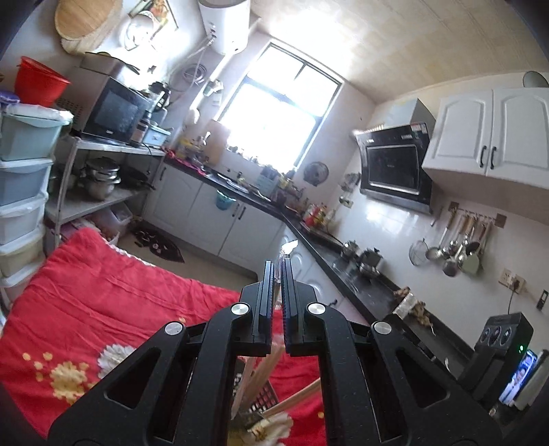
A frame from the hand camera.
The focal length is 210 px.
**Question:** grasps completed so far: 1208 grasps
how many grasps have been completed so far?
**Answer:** 1208 grasps

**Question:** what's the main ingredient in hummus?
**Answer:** chickpeas

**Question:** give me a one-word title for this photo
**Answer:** kitchen

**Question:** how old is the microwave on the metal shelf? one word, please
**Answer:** unknown

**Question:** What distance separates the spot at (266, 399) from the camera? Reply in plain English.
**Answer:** Along the camera's viewing axis, the spot at (266, 399) is 0.24 metres out.

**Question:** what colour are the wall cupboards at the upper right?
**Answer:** white

